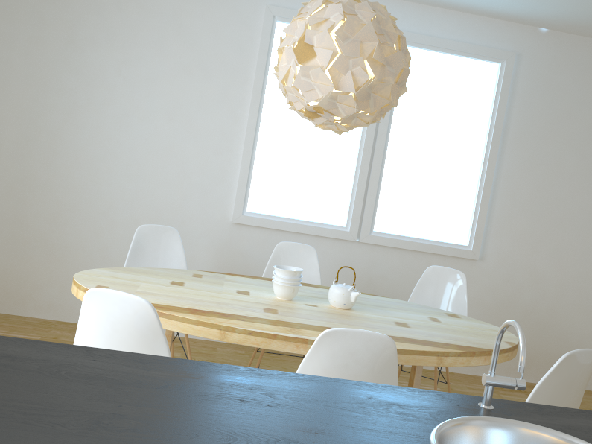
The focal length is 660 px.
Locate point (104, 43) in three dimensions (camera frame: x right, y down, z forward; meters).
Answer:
(-1.35, -1.26, 4.66)

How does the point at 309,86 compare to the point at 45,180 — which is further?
the point at 45,180

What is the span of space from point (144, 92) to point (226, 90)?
58cm

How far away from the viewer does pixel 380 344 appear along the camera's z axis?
7.29ft

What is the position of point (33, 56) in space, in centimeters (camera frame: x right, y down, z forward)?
(-182, -116, 463)

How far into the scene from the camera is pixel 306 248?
4238mm

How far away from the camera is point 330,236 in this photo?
487 cm

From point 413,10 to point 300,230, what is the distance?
1.82 m

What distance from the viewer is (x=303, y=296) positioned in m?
3.47

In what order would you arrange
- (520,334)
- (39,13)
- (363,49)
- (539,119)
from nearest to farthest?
(520,334) < (363,49) < (39,13) < (539,119)

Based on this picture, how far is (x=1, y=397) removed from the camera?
1.14 meters

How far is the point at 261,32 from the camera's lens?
4722mm

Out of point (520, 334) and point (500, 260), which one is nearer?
point (520, 334)

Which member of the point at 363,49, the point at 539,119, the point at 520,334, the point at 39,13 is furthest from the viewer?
the point at 539,119

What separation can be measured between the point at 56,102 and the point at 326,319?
109 inches

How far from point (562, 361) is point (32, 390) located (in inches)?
74.7

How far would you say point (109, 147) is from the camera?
4.73 metres

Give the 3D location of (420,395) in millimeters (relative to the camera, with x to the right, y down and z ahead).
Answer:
(279, 390, 1481)

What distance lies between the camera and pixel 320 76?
2814mm

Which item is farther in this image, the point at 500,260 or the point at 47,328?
the point at 500,260

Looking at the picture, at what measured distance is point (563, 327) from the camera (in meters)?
5.12

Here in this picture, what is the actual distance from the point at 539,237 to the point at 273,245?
6.73ft

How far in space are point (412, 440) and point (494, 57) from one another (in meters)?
4.14
